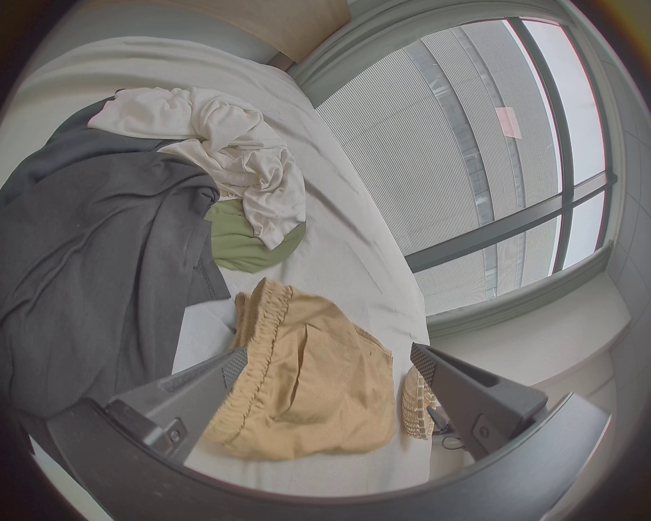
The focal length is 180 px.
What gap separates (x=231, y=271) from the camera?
0.195 metres

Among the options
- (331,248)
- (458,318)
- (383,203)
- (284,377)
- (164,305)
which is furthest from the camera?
(458,318)

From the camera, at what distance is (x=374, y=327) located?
0.443m

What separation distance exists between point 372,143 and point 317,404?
1195mm

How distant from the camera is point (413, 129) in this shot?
0.817 metres

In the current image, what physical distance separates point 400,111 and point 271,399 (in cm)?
127.2

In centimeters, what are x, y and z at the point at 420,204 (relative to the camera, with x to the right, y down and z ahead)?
(67.3, -39.7, 111.0)

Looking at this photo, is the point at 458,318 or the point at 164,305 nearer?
the point at 164,305

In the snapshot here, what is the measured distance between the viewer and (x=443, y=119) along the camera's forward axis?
0.731 meters

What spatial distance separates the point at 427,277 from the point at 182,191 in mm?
1621

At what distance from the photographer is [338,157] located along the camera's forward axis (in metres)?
0.722

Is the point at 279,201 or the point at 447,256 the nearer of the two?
the point at 279,201

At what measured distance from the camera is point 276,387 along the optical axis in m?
0.141

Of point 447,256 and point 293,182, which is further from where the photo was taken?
point 447,256

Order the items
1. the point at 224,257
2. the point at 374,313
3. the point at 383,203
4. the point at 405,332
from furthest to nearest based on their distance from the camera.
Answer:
the point at 383,203 > the point at 405,332 > the point at 374,313 > the point at 224,257

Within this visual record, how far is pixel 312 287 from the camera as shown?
304 mm

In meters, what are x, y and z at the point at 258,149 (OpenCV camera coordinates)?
(-0.089, -0.149, 0.203)

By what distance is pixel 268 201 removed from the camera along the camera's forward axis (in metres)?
0.231

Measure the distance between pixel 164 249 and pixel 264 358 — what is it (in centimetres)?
12.5

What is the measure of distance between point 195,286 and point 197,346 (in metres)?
0.051

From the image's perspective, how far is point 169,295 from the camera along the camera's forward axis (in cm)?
10.5

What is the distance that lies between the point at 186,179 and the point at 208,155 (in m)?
0.048

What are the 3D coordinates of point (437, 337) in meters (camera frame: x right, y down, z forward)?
(1.270, 0.867, 1.674)
